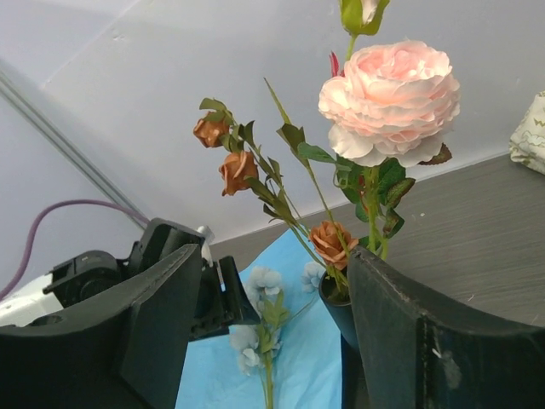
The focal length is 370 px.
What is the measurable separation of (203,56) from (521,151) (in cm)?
61.5

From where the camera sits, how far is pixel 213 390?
2.135 feet

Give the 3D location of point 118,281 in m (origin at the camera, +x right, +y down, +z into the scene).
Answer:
(-0.169, 0.085, 0.407)

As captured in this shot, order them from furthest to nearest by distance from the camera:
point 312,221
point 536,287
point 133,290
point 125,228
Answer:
point 125,228 > point 312,221 > point 536,287 > point 133,290

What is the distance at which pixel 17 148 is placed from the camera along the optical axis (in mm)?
900

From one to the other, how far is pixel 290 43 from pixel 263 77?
0.089 meters

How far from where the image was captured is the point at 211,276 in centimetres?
52.5

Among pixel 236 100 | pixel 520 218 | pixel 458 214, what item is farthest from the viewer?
pixel 236 100

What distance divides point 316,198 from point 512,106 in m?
0.444

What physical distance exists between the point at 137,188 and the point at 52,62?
0.369 m

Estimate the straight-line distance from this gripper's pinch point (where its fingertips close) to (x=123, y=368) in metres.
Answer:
0.080

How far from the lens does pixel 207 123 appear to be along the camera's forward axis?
433mm

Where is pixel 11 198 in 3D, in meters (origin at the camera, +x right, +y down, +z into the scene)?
(-0.606, -0.013, 0.859)

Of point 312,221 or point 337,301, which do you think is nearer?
point 337,301

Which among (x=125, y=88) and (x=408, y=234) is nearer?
(x=408, y=234)

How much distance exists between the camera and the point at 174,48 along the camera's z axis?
2.485 feet

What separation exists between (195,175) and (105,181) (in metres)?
0.285

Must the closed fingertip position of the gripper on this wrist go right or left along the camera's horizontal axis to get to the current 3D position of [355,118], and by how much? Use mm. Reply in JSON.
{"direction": "right", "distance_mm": 44}

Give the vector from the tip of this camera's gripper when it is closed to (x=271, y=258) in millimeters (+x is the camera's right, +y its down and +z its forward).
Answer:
(-2, 107, 718)

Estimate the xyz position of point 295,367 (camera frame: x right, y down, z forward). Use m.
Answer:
(0.037, 0.267, 0.597)

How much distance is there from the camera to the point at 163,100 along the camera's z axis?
2.774 ft

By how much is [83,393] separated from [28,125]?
1074mm

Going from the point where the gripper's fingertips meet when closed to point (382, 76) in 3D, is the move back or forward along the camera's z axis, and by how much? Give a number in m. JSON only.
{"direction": "forward", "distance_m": 0.045}

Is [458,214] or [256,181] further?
[458,214]

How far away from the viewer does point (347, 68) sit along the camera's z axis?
0.688ft

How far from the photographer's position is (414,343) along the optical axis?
7.6cm

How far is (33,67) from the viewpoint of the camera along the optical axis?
88.0 cm
